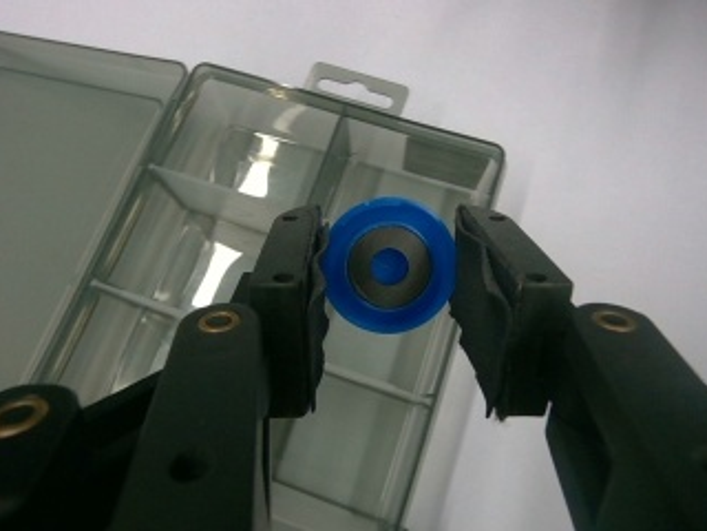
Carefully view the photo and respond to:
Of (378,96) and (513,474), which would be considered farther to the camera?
(378,96)

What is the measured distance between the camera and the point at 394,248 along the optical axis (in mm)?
94

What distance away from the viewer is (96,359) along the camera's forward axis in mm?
206

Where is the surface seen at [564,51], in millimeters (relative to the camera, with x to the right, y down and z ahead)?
(106, -108, 239)

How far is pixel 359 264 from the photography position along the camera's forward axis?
95 millimetres

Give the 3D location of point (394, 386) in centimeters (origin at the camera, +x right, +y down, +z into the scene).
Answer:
(1.7, 5.0, 19.8)

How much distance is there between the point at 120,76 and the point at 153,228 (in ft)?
0.242

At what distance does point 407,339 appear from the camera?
0.204 meters

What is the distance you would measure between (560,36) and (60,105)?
9.94 inches

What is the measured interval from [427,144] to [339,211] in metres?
0.050

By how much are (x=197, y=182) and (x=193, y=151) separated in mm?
48

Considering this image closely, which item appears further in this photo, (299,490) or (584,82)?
(584,82)

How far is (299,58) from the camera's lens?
0.803ft

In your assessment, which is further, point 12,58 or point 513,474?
point 12,58

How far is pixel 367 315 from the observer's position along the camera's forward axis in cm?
9.7

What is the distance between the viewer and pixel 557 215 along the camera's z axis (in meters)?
0.216

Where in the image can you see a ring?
[387,266]

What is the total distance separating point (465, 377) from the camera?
0.199 m
